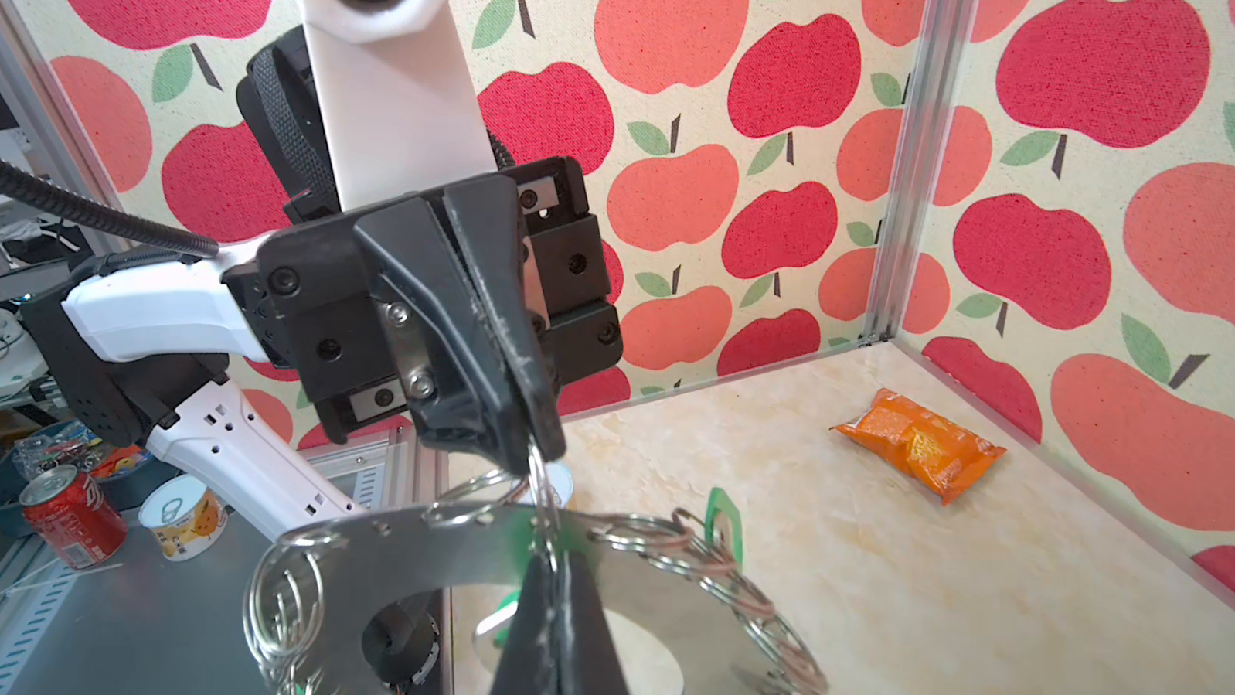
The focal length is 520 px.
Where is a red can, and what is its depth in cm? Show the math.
Location: (65, 509)
Opposite edges: (38, 476), (110, 555)
Apparent size = √((110 - 38)² + (555 - 476)²) = 107 px
Actual size ≈ 12.3 cm
Depth = focal length · actual size / apparent size = 520 · 12.3 / 107 = 59.8 cm
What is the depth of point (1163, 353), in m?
0.518
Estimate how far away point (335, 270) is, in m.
0.143
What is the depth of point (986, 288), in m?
0.690
